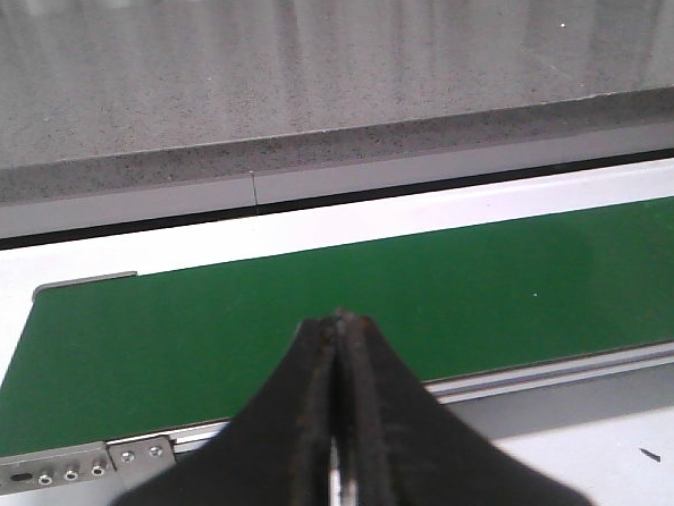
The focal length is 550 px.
Q: Which has the lower depth value, the spot at <439, 243> or the spot at <419, 401>?
A: The spot at <419, 401>
Q: Which one is closer up, the spot at <301, 235> or the spot at <667, 353>?
A: The spot at <667, 353>
Q: For this image, is the spot at <397, 229> less than 0.33 m away from the camera? Return a boolean.
A: False
Q: So is the spot at <178, 89> further from the camera than 1 m, would you say? Return a boolean.
A: False
Q: At what distance from the camera does the spot at <622, 326> appear?
A: 0.371 m
Q: How long would a straight line from the spot at <439, 243> to the spot at <622, 326> be?
A: 0.143 m
